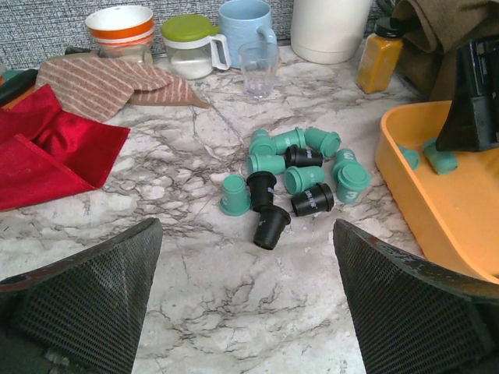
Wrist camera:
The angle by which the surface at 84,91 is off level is 49°.
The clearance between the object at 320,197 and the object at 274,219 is 1.5 cm.
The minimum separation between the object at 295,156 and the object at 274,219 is 7.5 cm.
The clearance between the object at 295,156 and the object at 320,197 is 4.1 cm.
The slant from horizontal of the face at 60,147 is 22°.
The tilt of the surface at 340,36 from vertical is 3°.
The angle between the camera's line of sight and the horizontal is 51°.
